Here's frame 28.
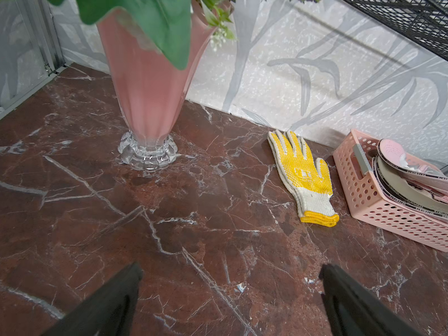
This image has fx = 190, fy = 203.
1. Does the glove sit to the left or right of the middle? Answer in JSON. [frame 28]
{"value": "right"}
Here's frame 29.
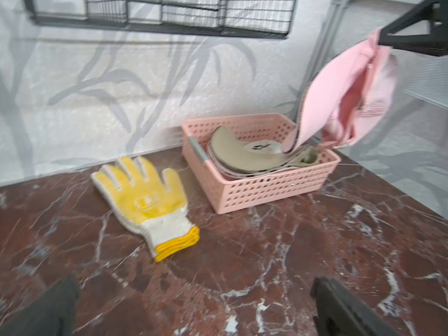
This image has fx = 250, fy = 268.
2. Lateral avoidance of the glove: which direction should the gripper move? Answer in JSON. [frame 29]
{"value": "right"}
